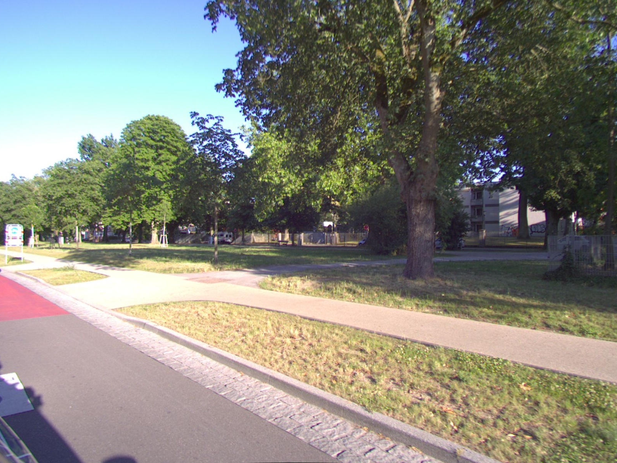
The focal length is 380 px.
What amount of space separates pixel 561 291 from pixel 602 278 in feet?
7.10

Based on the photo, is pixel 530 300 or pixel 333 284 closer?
pixel 530 300

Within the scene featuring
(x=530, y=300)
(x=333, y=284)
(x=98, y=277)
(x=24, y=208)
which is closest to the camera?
(x=530, y=300)

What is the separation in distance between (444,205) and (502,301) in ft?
9.39

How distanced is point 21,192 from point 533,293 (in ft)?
197

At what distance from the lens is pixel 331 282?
9.58 meters

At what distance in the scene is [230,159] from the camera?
1574 centimetres

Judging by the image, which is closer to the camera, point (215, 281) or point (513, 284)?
point (513, 284)

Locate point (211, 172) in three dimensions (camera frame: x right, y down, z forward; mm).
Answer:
(-3914, -2318, 15341)

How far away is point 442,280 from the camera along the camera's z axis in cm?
886

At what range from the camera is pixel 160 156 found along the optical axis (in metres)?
54.5

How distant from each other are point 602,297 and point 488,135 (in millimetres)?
4872

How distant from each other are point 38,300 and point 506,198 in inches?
2580

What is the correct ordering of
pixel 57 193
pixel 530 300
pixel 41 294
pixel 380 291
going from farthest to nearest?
pixel 57 193, pixel 41 294, pixel 380 291, pixel 530 300

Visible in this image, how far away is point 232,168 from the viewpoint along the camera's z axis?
56.1 feet

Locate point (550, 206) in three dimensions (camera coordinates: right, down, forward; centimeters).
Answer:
(1596, -163, 2591)

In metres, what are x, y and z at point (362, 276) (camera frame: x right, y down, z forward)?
(1.40, 1.14, 10.07)

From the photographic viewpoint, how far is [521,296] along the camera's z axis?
7.08 meters

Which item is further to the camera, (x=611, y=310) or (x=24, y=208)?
(x=24, y=208)

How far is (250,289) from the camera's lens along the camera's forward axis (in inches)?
396

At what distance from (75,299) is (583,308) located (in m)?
10.4

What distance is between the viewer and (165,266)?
16880mm

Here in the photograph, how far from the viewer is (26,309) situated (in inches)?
305
